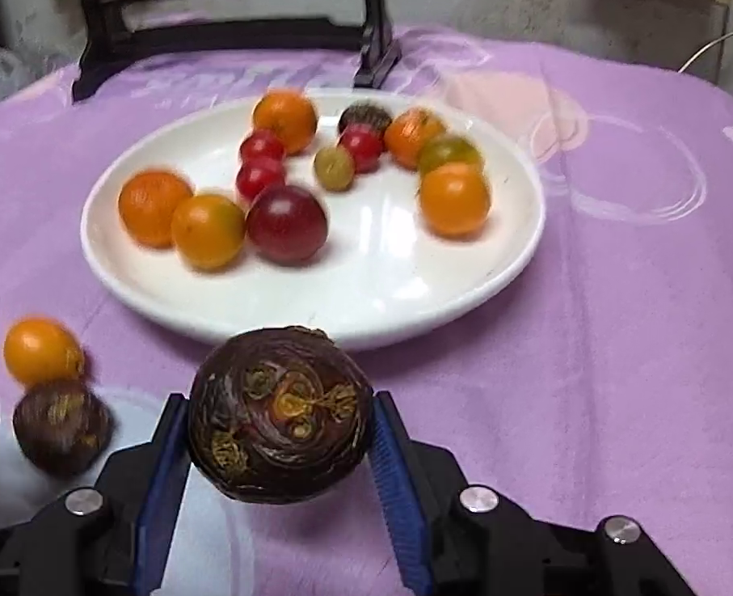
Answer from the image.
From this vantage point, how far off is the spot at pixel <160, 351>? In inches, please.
8.3

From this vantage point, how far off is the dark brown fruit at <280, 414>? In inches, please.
4.1

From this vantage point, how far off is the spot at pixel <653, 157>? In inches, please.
12.5

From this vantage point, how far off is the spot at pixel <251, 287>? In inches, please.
9.2

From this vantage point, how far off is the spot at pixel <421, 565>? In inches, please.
2.9

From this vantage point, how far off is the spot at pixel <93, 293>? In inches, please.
9.2

